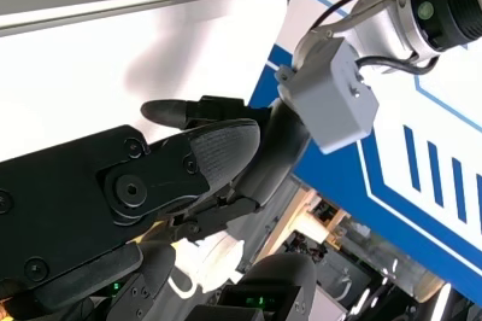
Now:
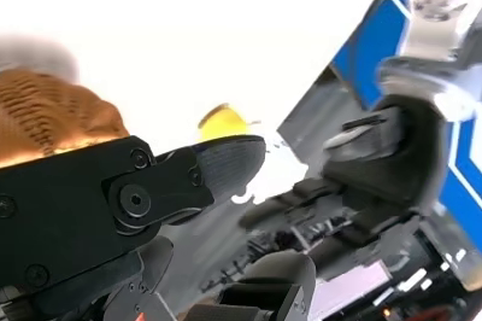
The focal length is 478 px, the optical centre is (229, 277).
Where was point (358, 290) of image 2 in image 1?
out of view
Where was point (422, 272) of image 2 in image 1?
[366, 291]
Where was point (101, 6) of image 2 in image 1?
out of view
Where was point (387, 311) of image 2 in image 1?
out of view
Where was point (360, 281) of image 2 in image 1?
out of view
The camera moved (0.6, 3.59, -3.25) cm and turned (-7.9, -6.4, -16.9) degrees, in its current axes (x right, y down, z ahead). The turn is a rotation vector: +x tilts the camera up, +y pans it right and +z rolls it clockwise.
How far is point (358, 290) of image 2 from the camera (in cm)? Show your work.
In image 1: out of view, so can't triangulate
Estimated depth ≈ 162.7 cm
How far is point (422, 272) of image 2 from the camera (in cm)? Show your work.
In image 1: (366, 291)
Lens distortion: small
Without the rotation = (366, 291) rotated by (7.9, 6.4, 16.9) degrees = (424, 274)
Shift in x = 424 − 422 = 2 px, too small to triangulate
Estimated depth ≈ 459.5 cm
